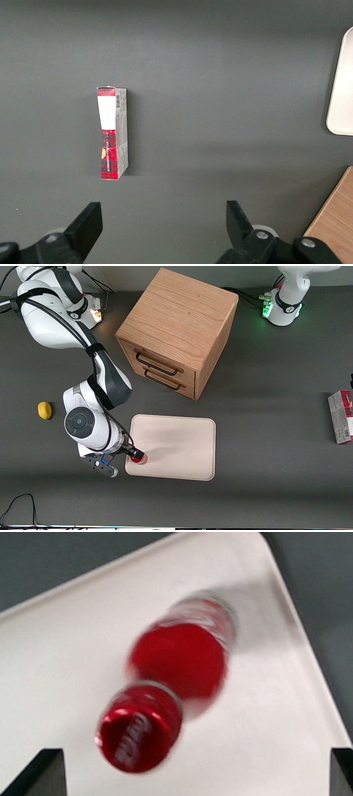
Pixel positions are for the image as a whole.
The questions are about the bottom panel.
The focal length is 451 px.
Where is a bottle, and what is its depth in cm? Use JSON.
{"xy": [160, 696], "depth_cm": 16.5}
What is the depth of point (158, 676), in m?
0.19
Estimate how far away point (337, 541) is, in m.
0.32
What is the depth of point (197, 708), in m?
0.20
